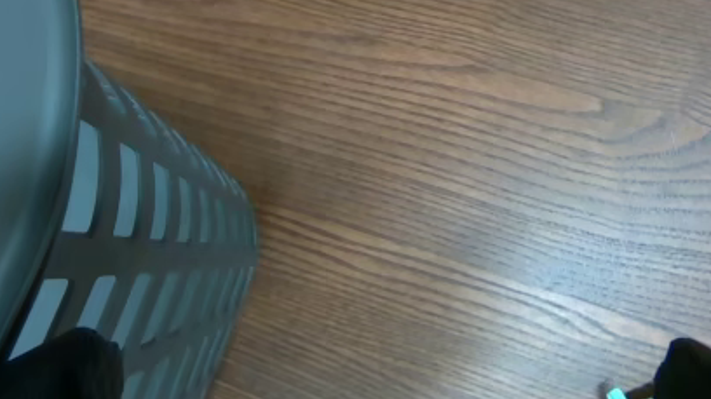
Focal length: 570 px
lateral correction for the grey basket at (35, 216) (cm; count left as positive): 4.8
vertical error from the tool axis to the grey basket at (35, 216), wrist view (cm; count down as positive): -3.1
